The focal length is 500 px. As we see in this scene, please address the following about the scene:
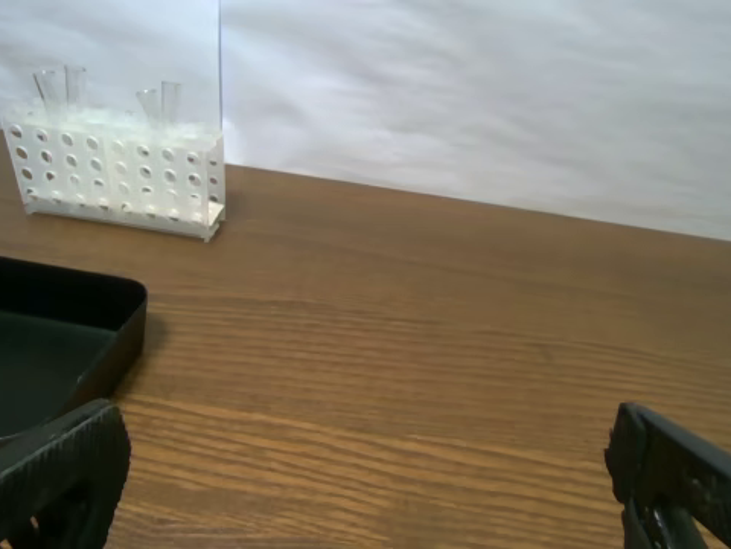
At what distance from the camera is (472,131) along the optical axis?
0.584m

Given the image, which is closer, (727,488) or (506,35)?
(727,488)

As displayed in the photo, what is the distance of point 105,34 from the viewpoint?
556mm

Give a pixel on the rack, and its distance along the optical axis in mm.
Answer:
(118, 176), 447 mm

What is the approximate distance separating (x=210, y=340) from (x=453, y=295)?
0.698ft

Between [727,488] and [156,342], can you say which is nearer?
[727,488]

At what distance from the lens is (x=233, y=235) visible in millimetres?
482

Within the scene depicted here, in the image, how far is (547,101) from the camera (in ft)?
1.826

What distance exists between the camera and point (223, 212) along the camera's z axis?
493 millimetres

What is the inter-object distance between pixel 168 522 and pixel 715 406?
38.2 cm

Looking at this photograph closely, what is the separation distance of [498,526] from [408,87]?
0.457 m

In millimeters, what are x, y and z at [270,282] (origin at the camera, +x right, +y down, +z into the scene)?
(-81, 7, 425)

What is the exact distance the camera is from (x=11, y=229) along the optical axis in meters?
0.442

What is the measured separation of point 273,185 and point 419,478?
15.85 inches

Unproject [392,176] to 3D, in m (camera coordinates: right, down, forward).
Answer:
(0.033, -0.122, 0.622)

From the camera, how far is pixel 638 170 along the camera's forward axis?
591 millimetres

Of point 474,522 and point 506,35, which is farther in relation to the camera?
point 506,35

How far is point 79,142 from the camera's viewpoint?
43.3 centimetres

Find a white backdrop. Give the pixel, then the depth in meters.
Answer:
(521, 92), 0.554 meters
